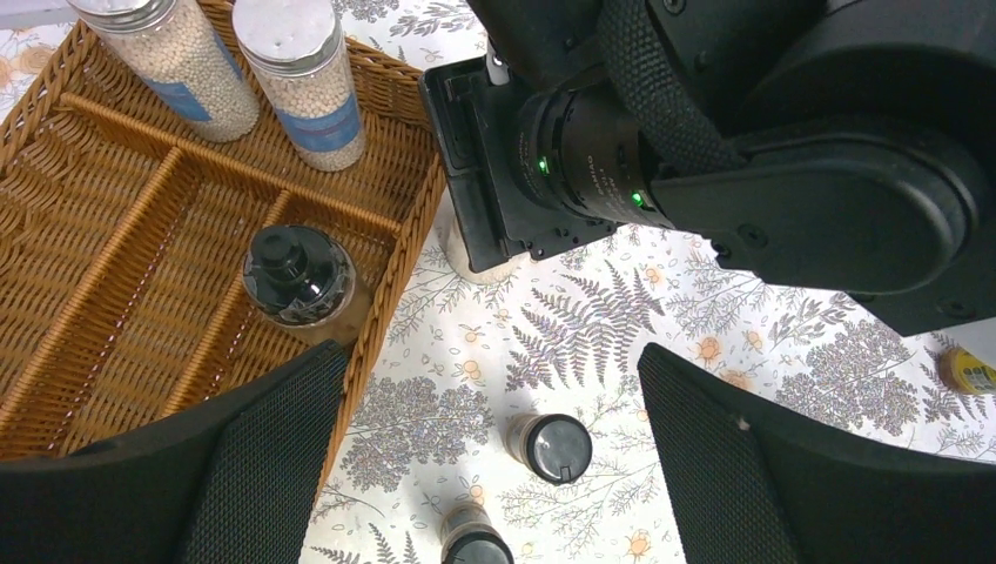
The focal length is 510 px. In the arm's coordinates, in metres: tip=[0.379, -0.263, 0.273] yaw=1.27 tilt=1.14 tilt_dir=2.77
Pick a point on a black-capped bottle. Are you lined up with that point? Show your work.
Black-capped bottle: pixel (305, 288)
Going straight down, the gripper lands at: (443, 394)
Error right in the image ≈ -0.086 m
Error up in the image ≈ 0.052 m
Image right, in the arm's axes = (cos(yaw), sin(yaw)) = (cos(1.27), sin(1.27)) = (0.296, 0.955)
Image up, in the arm's axes = (-sin(yaw), cos(yaw)) = (-0.955, 0.296)
Move = error right * image right + error up * image up = -0.086 * (0.296, 0.955) + 0.052 * (-0.955, 0.296) = (-0.075, -0.067) m
Goal = tip + move = (0.379, -0.263) + (-0.075, -0.067) = (0.304, -0.330) m
Length of the move = sqrt((-0.075)^2 + (-0.067)^2) = 0.101 m
Lined up (within 0.02 m)? 0.101 >= 0.02, so no
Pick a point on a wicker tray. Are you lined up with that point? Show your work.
Wicker tray: pixel (136, 205)
Going straight down, the gripper lands at: (443, 394)
Error right in the image ≈ -0.219 m
Error up in the image ≈ 0.122 m
Image right, in the arm's axes = (cos(yaw), sin(yaw)) = (cos(1.27), sin(1.27)) = (0.296, 0.955)
Image up, in the arm's axes = (-sin(yaw), cos(yaw)) = (-0.955, 0.296)
Move = error right * image right + error up * image up = -0.219 * (0.296, 0.955) + 0.122 * (-0.955, 0.296) = (-0.181, -0.173) m
Goal = tip + move = (0.379, -0.263) + (-0.181, -0.173) = (0.198, -0.436) m
Length of the move = sqrt((-0.181)^2 + (-0.173)^2) = 0.250 m
Lined up (within 0.02 m)? 0.250 >= 0.02, so no
